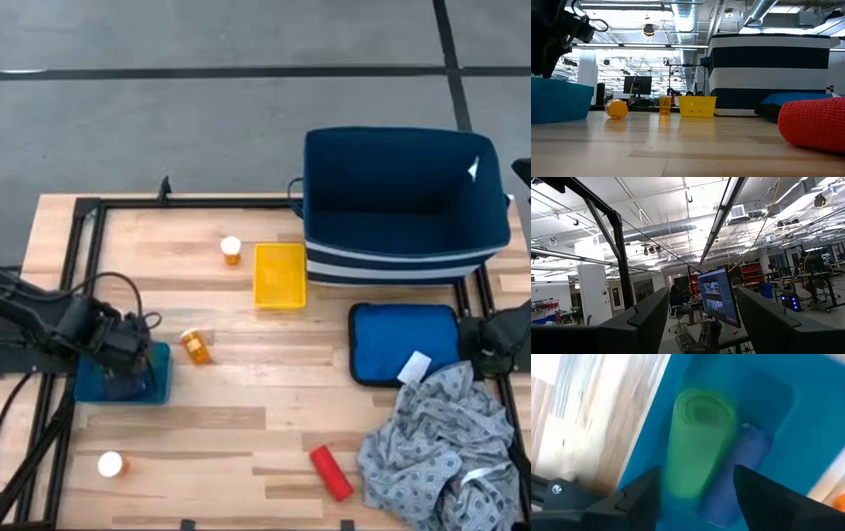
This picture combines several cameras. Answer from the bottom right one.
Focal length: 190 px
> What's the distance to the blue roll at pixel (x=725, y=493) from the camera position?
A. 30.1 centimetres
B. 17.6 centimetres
B. 17.6 centimetres
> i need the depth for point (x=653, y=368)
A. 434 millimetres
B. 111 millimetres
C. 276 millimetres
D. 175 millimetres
D. 175 millimetres
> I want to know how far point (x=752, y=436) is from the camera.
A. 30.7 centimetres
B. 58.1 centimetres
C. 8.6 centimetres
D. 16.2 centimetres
D. 16.2 centimetres
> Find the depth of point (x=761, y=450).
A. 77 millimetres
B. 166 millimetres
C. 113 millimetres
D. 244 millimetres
B. 166 millimetres
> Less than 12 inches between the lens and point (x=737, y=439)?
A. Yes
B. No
A. Yes
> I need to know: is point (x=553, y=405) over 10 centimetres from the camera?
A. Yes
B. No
A. Yes
